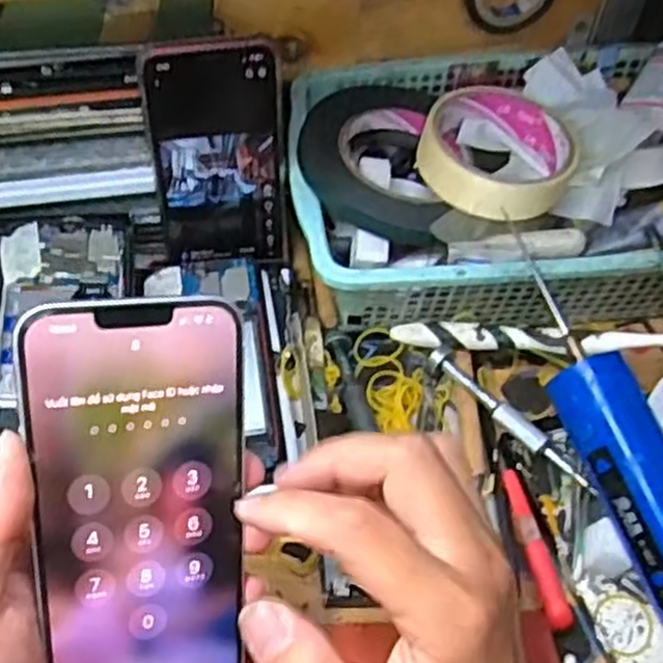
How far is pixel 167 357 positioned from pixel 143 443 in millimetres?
31

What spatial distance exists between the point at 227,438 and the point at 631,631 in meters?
0.237

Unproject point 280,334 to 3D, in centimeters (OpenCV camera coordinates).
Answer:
(-3.2, 0.4, 46.7)

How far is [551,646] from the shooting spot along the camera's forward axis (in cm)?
37.2

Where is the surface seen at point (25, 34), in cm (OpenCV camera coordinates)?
(-17.9, -16.8, 47.2)

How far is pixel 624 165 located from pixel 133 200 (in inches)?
11.55

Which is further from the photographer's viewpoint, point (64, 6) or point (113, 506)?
point (64, 6)

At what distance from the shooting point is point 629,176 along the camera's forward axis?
0.511 m

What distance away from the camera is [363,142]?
54.0cm

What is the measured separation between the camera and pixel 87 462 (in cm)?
25.7

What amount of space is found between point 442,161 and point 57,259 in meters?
0.229

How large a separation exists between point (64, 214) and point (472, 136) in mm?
252

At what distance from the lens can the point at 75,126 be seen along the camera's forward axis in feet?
1.520

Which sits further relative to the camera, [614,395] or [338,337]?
[338,337]

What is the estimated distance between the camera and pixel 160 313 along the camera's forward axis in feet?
0.857

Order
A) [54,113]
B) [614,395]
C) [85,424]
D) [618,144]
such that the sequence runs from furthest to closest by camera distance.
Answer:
[618,144] → [54,113] → [614,395] → [85,424]

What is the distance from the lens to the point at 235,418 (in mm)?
279

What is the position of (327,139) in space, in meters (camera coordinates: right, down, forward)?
(-0.006, -0.109, 0.492)

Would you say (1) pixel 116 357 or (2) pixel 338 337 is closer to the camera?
(1) pixel 116 357

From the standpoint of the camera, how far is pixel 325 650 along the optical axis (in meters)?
0.235

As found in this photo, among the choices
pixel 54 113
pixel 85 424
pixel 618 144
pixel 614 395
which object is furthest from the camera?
pixel 618 144

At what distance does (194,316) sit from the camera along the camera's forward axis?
0.875 ft

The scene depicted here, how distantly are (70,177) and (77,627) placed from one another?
29.9cm
